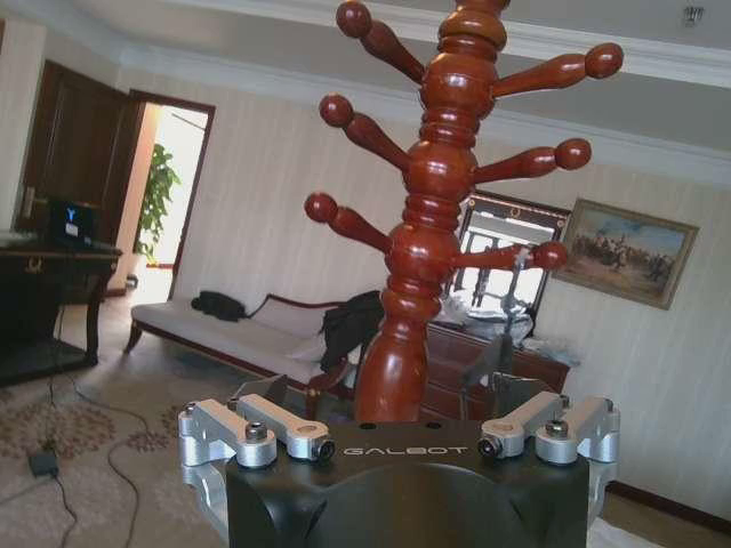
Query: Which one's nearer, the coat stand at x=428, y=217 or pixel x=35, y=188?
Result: coat stand at x=428, y=217
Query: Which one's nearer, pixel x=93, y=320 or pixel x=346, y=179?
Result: pixel x=93, y=320
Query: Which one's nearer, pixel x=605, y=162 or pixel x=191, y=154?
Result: pixel x=605, y=162
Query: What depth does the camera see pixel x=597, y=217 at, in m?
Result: 3.3
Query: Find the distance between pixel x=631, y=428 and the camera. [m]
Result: 3.3
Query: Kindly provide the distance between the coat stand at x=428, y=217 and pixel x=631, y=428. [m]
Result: 3.5
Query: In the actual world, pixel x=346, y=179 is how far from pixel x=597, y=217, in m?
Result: 2.0
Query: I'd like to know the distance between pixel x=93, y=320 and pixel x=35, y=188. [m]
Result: 1.5
